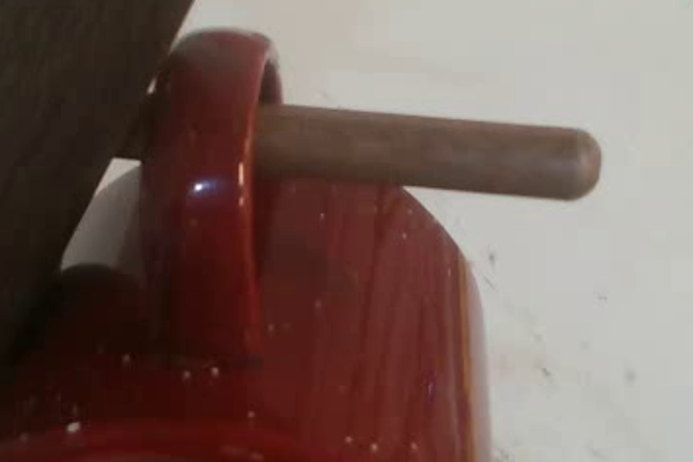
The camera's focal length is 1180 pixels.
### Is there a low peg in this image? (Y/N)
Y.

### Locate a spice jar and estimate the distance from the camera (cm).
No spice jar in view.

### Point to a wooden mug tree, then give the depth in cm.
(30, 159), 16 centimeters

